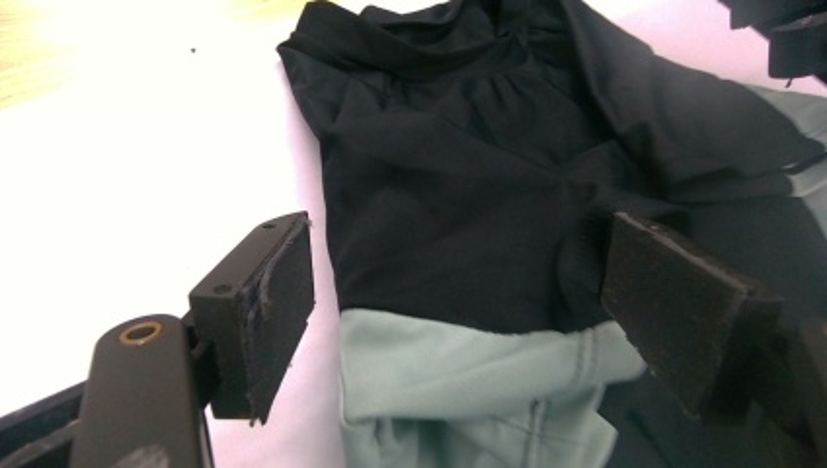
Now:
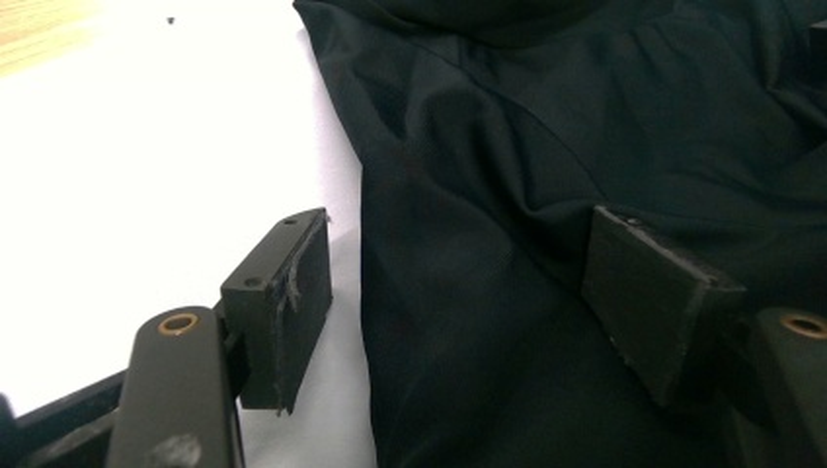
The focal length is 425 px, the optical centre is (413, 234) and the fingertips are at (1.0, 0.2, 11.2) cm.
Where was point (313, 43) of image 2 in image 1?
[287, 72]
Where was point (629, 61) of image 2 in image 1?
[486, 97]
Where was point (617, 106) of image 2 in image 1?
[482, 121]
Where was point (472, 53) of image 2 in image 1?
[393, 84]
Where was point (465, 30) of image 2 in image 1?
[388, 69]
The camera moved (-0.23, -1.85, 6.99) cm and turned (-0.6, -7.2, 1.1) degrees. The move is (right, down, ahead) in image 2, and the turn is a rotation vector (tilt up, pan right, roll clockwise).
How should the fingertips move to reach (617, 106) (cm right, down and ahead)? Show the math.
Same point in image 1: (482, 121)
Lens distortion: small
With the camera's turn undone = (482, 121) rotated by (0.6, 7.2, -1.1) degrees = (536, 111)
Shift in x = 536 - 617 = -81 px
Pixels from centre = 536 - 413 = 123 px
Depth = (focal length * move right - pixels from centre * move ahead) / shift = (425 * (-0.23) - 123 * 6.99) / (-81) = (-97.75 - 859.77) / (-81) = -957.52 / (-81) = 11.8 cm
Right of the camera = (x - centre x) * depth / focal length = (617 - 413) * 11.8 / 425 = 5.7 cm
Down from the camera = (y - centre y) * depth / focal length = (106 - 234) * 11.8 / 425 = -3.6 cm
Offset = (right, down, depth) - fingertips = (5.7, -3.6, 11.8) - (1.0, 0.2, 11.2) = (4.7, -3.8, 0.6) cm
Would closing now pinch that exact spot? no
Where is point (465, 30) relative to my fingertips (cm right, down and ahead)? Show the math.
Same point in image 1: (388, 69)
Lens distortion: small
With the camera's turn undone = (388, 69) rotated by (0.6, 7.2, -1.1) degrees = (438, 64)
Shift in y = 64 - 30 = 34 px
Pixels from centre = 64 - 234 = -170 px
Depth = (focal length * move down - pixels from centre * move ahead) / shift = (425 * (-1.85) - (-170) * 6.99) / 34 = (-786.25 - (-1188.3)) / 34 = 402.05 / 34 = 11.8 cm
Right of the camera = (x - centre x) * depth / focal length = (465 - 413) * 11.8 / 425 = 1.4 cm
Down from the camera = (y - centre y) * depth / focal length = (30 - 234) * 11.8 / 425 = -5.7 cm
Offset = (right, down, depth) - fingertips = (1.4, -5.7, 11.8) - (1.0, 0.2, 11.2) = (0.4, -5.9, 0.6) cm
Would closing now pinch that exact spot? no
